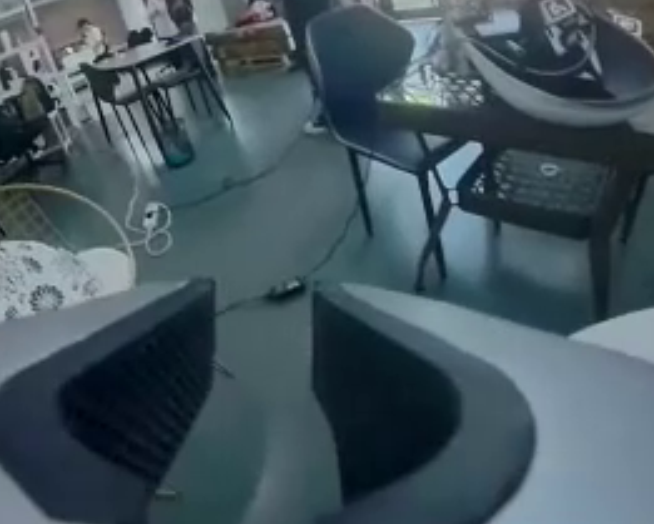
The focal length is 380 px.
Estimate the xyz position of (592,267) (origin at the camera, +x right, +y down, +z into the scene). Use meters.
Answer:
(0.607, 0.053, 0.842)

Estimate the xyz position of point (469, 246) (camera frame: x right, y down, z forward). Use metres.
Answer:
(0.494, -0.033, 1.345)

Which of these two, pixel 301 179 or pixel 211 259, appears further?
pixel 301 179

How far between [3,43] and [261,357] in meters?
4.15

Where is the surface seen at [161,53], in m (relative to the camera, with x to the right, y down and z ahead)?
(-1.076, -1.287, 2.023)

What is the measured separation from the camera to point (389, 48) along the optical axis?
1.19 meters

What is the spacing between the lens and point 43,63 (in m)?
2.98

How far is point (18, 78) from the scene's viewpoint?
2.69m

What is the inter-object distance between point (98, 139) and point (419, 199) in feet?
10.30

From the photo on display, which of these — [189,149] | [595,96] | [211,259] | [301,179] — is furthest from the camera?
[189,149]

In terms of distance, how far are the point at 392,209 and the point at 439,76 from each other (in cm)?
75.9

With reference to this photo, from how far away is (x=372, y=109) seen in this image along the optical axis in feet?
4.07

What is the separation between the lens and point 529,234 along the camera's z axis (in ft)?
4.32

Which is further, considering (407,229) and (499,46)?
(407,229)

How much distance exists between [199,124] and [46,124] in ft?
4.93

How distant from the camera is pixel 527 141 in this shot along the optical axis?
2.121ft

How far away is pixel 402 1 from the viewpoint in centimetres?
374.1

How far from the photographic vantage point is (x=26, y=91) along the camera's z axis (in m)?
2.55

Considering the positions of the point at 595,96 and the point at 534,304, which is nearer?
the point at 595,96

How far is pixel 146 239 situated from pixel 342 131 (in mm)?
1140

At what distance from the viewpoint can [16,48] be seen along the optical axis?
266.9 centimetres

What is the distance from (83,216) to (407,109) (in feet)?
6.81

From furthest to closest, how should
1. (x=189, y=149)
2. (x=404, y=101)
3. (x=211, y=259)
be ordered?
(x=189, y=149) → (x=211, y=259) → (x=404, y=101)
